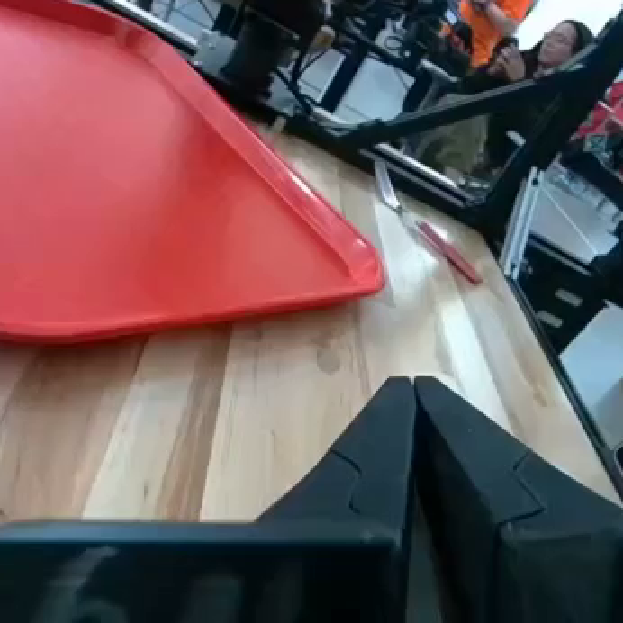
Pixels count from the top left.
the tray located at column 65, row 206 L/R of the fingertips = left
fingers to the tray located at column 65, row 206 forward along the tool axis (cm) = 25.8
